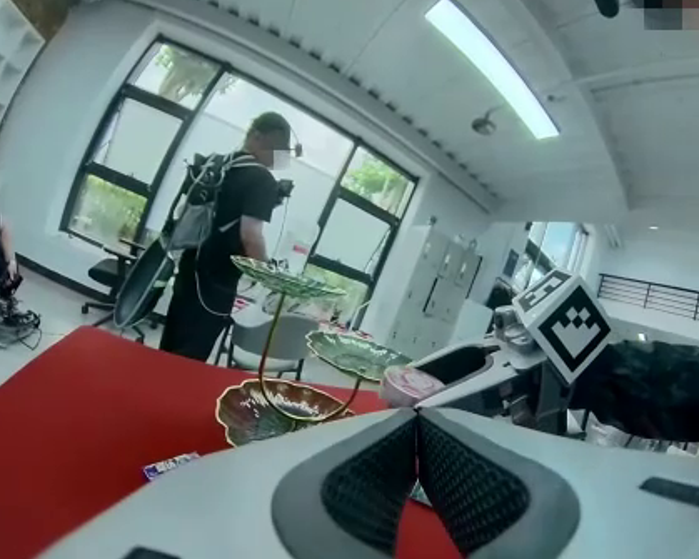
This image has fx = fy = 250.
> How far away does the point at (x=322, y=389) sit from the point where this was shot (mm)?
Close to 642 mm.
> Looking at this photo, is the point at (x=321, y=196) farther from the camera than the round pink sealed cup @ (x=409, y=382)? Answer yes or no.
Yes.
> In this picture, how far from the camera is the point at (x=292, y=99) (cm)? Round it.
About 256 cm from the camera.
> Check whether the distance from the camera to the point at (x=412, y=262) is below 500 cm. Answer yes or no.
Yes.
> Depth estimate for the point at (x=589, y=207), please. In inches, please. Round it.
It's about 75 in away.
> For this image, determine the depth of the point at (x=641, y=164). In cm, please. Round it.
Roughly 114 cm from the viewpoint.
